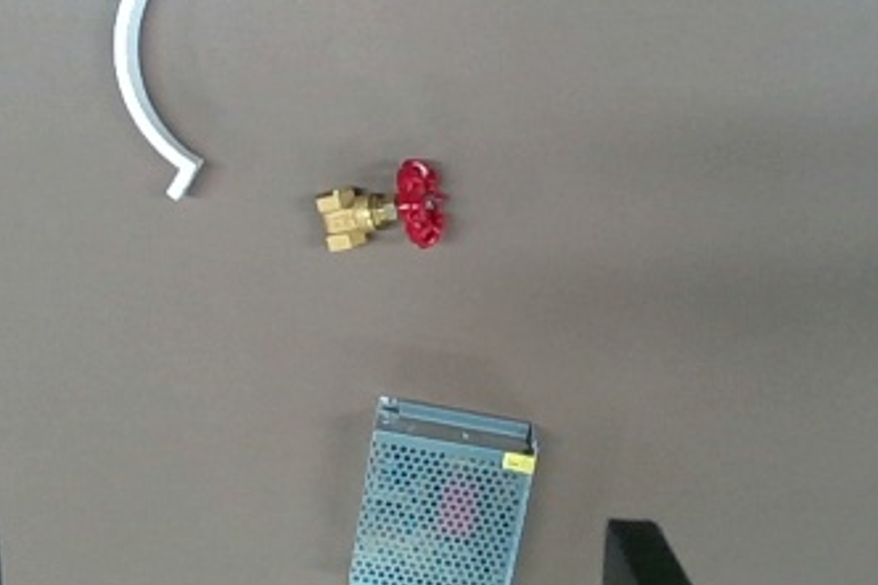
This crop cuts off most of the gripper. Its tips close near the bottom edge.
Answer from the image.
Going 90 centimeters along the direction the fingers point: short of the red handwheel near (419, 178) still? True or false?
false

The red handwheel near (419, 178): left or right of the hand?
Easy: right.

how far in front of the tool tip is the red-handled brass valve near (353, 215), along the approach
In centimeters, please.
About 44.9 centimeters, forward only.

